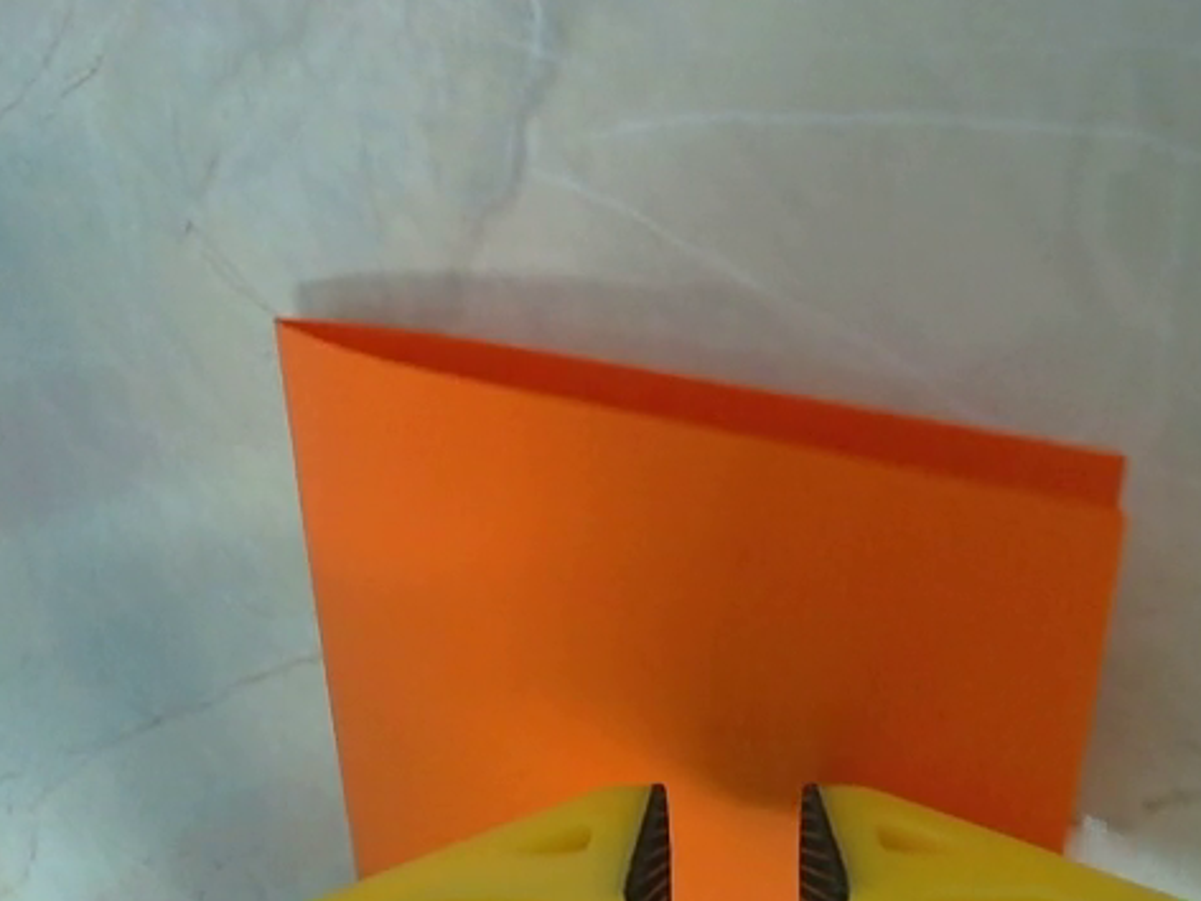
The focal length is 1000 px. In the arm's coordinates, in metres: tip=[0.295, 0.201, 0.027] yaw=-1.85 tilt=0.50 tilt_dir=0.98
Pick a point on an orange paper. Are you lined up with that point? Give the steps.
Orange paper: pixel (596, 576)
Where the gripper would land: (800, 750)
Error right in the image ≈ -0.024 m
Error up in the image ≈ 0.016 m
Image right, in the arm's axes = (cos(yaw), sin(yaw)) = (cos(-1.85), sin(-1.85)) = (-0.276, -0.961)
Image up, in the arm's axes = (-sin(yaw), cos(yaw)) = (0.961, -0.276)
Move = error right × image right + error up × image up = -0.024 × (-0.276, -0.961) + 0.016 × (0.961, -0.276) = (0.022, 0.019) m
Goal = tip + move = (0.295, 0.201) + (0.022, 0.019) = (0.317, 0.220) m
Length of the move = √(0.022² + 0.019²) = 0.029 m
Lined up (within 0.02 m)? 0.029 ≥ 0.02, so no
